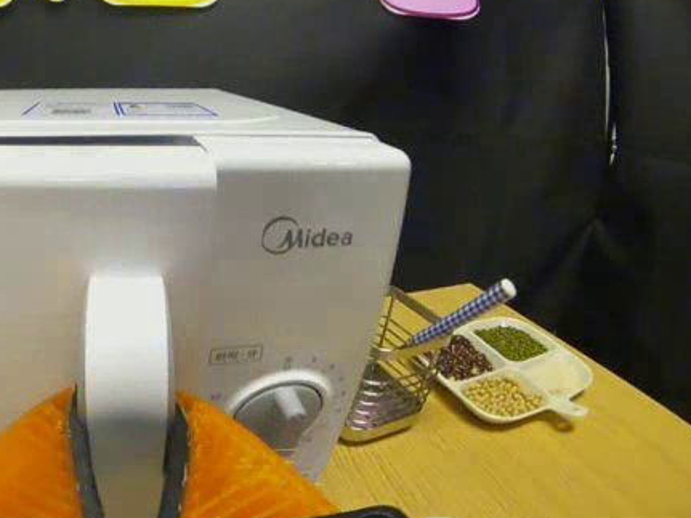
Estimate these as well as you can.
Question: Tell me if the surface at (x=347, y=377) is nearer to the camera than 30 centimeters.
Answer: Yes

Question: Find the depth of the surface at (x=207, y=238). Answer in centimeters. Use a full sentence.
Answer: Relative to the camera, the surface at (x=207, y=238) sits at a depth of 15.2 centimeters.

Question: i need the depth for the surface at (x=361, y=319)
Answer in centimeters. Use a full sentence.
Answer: The camera sees the surface at (x=361, y=319) at a depth of 19.8 centimeters.

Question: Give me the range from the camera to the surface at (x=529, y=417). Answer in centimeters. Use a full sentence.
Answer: The surface at (x=529, y=417) sits 39.6 centimeters from the camera.

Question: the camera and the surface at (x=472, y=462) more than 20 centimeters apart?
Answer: Yes

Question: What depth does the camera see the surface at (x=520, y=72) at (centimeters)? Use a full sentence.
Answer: The camera is separated from the surface at (x=520, y=72) by 70.2 centimeters.

